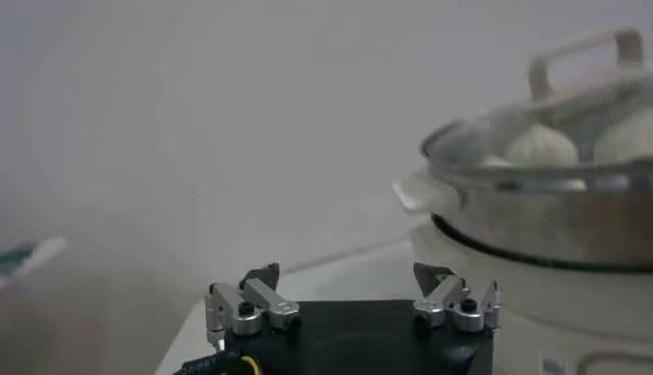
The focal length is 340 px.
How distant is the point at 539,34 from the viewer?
54.6 cm

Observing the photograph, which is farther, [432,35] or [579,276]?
[432,35]

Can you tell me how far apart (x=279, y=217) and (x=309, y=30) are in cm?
32.2

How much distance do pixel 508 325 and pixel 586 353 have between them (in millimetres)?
49

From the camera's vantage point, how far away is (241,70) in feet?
1.78

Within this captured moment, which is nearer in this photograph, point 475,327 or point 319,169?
point 475,327

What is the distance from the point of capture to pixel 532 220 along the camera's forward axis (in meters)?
0.22

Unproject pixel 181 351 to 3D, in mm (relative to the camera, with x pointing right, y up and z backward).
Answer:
(-226, -244, -505)

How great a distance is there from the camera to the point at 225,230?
61.8cm

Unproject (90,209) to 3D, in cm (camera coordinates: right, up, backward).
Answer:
(-43.0, -3.3, -59.6)

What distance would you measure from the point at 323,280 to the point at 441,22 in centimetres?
46.7

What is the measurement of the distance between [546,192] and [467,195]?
0.186 feet

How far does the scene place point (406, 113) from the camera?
0.57 m

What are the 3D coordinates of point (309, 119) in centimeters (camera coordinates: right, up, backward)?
(-3.4, 12.1, -57.0)

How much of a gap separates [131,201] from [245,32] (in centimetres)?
35.6

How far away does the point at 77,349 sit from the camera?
67.5 centimetres

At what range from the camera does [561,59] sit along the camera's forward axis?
0.56 metres

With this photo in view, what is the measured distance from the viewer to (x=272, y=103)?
1.839 feet

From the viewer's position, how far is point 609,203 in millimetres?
187

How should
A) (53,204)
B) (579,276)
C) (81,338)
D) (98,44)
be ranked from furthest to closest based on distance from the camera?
(81,338)
(53,204)
(98,44)
(579,276)

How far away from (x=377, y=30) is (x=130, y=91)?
16.29 inches

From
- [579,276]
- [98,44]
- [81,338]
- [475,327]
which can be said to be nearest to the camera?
[475,327]

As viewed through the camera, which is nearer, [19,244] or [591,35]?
[591,35]
